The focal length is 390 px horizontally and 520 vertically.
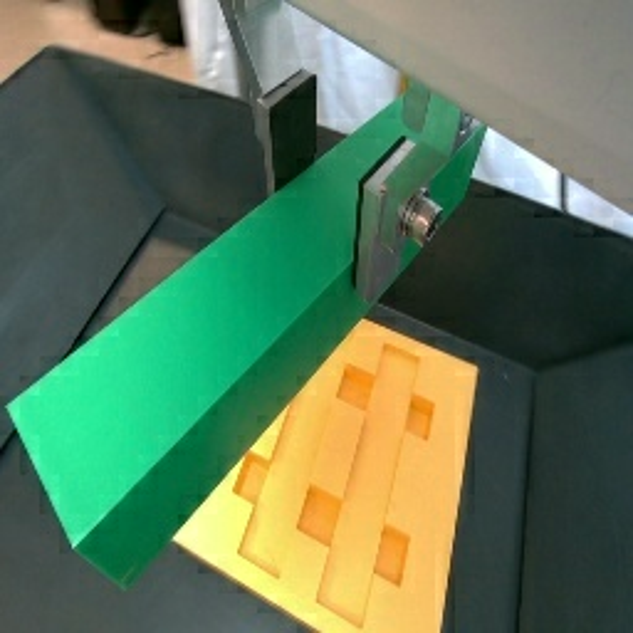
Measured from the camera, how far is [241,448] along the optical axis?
0.12m

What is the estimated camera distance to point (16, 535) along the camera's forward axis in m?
0.38

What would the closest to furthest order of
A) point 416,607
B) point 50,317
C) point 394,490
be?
point 416,607
point 394,490
point 50,317

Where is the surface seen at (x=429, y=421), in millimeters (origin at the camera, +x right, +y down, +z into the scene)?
(123, 82, 397)

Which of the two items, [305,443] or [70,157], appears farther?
[70,157]

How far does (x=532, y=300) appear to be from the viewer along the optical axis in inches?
16.08

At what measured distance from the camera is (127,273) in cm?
52.6

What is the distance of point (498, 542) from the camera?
14.98 inches

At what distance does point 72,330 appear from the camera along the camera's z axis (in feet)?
1.56

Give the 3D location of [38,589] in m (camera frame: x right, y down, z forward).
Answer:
(-0.257, 0.195, 0.363)

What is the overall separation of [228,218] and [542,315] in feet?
1.30

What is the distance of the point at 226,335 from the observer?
109mm

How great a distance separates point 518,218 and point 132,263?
477 mm

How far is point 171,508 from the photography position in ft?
0.34

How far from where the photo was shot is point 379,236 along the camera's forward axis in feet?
0.38

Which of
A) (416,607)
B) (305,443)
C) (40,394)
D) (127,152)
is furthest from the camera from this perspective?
(127,152)

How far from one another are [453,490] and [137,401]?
12.73 inches

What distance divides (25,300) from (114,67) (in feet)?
0.77

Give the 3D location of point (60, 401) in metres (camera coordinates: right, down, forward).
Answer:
(-0.063, 0.016, 0.096)

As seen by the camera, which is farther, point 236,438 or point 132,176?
point 132,176

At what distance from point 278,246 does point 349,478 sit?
0.27 m

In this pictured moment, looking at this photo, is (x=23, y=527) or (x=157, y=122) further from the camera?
(x=157, y=122)

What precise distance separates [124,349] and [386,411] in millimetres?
323
